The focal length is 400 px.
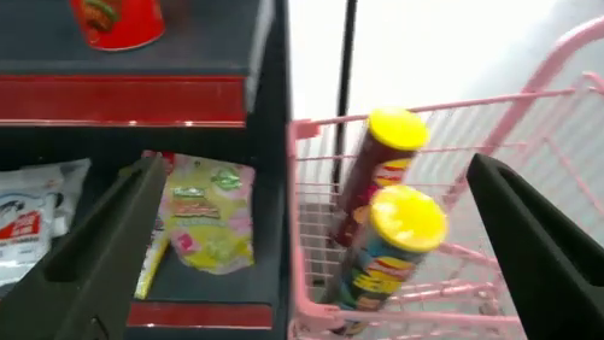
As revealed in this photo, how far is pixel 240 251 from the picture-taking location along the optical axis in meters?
0.628

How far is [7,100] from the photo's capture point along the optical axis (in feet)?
1.023

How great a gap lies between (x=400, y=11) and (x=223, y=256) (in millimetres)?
2294

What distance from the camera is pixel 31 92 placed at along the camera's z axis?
12.19 inches

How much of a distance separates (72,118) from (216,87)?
0.396 ft

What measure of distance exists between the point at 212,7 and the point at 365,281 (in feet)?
1.002

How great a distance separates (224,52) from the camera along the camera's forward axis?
323mm

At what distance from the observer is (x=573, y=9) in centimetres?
261.4

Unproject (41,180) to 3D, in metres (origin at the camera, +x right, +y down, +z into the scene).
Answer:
(-0.484, 0.019, 0.718)

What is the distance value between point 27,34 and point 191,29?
152mm

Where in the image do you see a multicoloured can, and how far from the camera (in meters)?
(382, 261), 0.363 meters

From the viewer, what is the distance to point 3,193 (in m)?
0.700

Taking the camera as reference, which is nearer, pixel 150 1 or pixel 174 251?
pixel 150 1

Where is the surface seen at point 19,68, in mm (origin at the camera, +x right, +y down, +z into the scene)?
(-223, -81, 307)

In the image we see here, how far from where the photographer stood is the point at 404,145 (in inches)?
17.37

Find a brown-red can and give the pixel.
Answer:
(376, 181)

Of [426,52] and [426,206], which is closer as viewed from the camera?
[426,206]

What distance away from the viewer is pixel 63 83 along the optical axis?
307mm

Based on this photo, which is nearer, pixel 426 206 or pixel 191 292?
pixel 426 206
